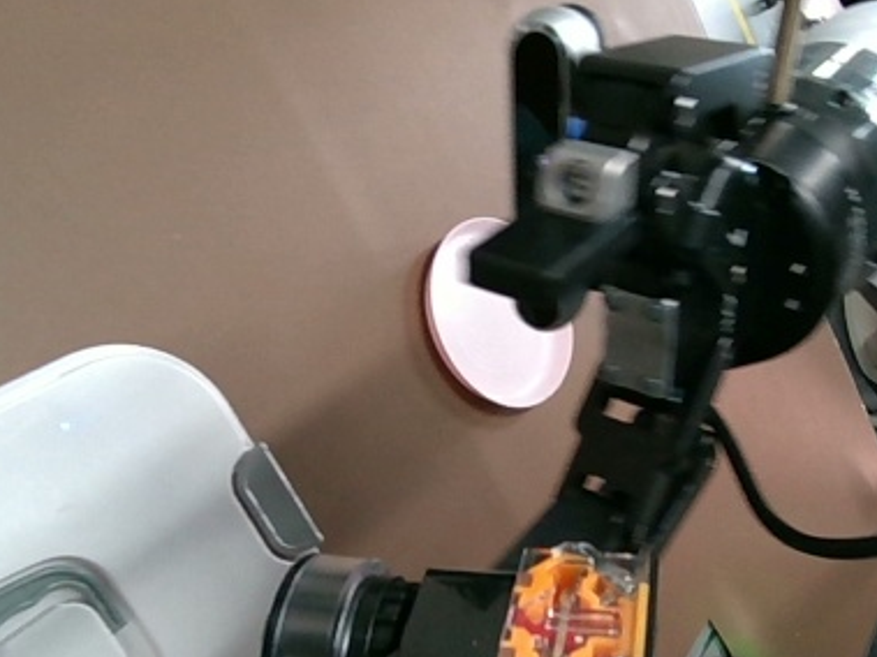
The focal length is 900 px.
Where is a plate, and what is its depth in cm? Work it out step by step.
Location: (510, 362)
Edge pixels: (440, 242), (542, 399)
Span in pixels = sqrt((542 - 440)**2 + (399 - 242)**2) = 187 px
True span ~ 18.4 cm
Depth = focal length * true span / span in pixels = 900 * 18.4 / 187 = 88.6 cm
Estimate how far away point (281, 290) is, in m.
0.711
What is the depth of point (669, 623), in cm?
98.1
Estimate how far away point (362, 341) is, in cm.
75.9
